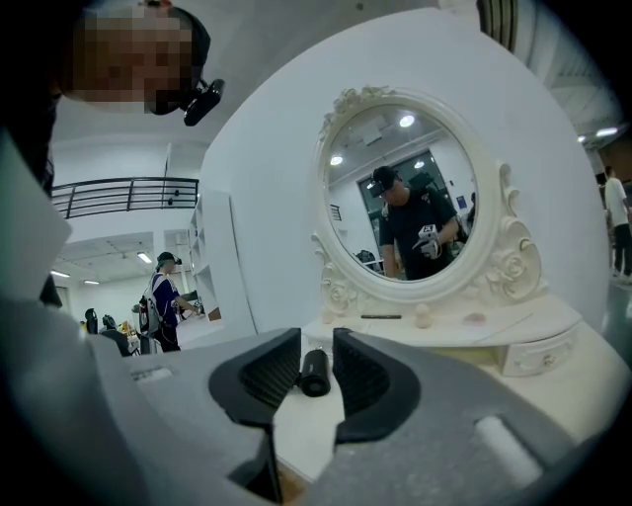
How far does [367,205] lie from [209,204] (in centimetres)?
129.0

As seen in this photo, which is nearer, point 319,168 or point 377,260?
point 377,260

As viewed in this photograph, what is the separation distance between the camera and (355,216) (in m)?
0.491

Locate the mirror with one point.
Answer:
(415, 198)

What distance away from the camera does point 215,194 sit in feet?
3.755

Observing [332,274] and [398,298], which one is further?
[332,274]

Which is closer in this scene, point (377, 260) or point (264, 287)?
point (377, 260)

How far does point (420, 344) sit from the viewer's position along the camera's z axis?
259 millimetres

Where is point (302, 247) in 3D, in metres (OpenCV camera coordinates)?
(-0.064, -0.021, 0.647)

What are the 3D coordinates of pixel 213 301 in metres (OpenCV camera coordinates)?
(-1.181, 0.565, 1.454)

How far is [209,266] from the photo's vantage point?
100.4 centimetres

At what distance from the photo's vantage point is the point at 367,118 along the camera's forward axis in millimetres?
391

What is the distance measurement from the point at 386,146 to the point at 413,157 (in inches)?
3.60

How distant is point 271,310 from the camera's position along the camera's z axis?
0.920 metres

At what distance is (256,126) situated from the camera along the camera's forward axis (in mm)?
886

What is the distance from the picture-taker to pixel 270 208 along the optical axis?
0.801 m

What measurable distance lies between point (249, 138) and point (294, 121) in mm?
598

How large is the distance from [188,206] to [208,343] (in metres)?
3.396
